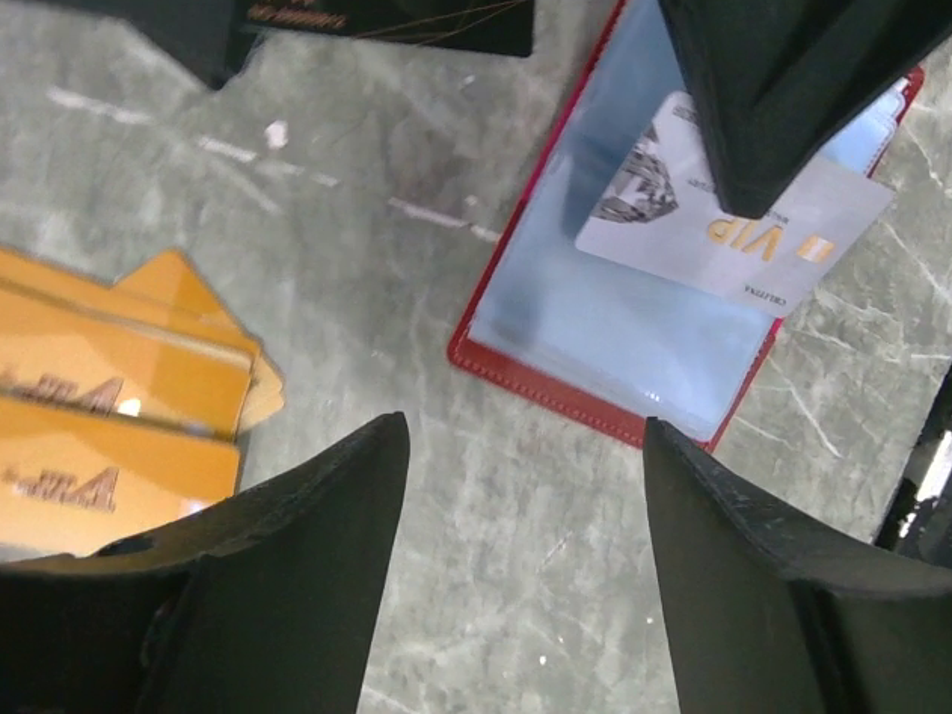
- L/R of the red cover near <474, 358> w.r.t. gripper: Left
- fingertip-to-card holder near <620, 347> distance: 86 mm
